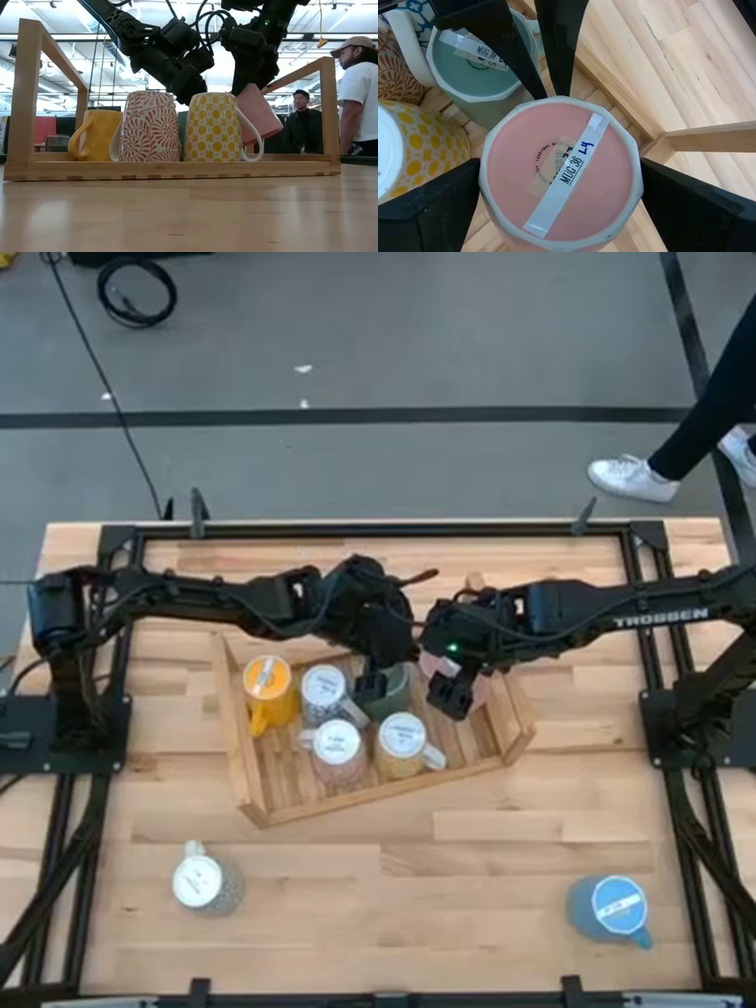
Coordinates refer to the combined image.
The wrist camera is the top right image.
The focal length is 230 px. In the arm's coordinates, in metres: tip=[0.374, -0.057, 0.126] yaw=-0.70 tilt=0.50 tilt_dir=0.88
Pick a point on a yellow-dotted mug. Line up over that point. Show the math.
Yellow-dotted mug: at (380, 157)
Where the gripper would land: (561, 166)
Gap right in the image ≈ -0.104 m
Gap up in the image ≈ 0.004 m
Image right, in the arm's axes = (cos(yaw), sin(yaw)) = (cos(-0.70), sin(-0.70)) = (0.765, -0.644)
Image up, in the arm's axes = (-sin(yaw), cos(yaw)) = (0.644, 0.765)
Move = gap right × image right + gap up × image up = -0.104 × (0.765, -0.644) + 0.004 × (0.644, 0.765) = (-0.077, 0.070) m
Goal = tip + move = (0.374, -0.057) + (-0.077, 0.070) = (0.297, 0.013) m
Distance to move = √((-0.077)² + 0.070²) = 0.104 m
Lined up before the move (within 0.02 m)? 0.104 ≥ 0.02, so no
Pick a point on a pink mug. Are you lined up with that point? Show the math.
Pink mug: at (561, 171)
Where the gripper would land: (561, 166)
Gap right in the image ≈ -0.001 m
Gap up in the image ≈ -0.002 m
Image right, in the arm's axes = (cos(yaw), sin(yaw)) = (cos(-0.70), sin(-0.70)) = (0.765, -0.644)
Image up, in the arm's axes = (-sin(yaw), cos(yaw)) = (0.644, 0.765)
Move = gap right × image right + gap up × image up = -0.001 × (0.765, -0.644) + (-0.002) × (0.644, 0.765) = (-0.002, -0.001) m
Goal = tip + move = (0.374, -0.057) + (-0.002, -0.001) = (0.372, -0.058) m
Distance to move = √((-0.002)² + (-0.001)²) = 0.002 m
Lined up (within 0.02 m)? 0.002 < 0.02, so yes
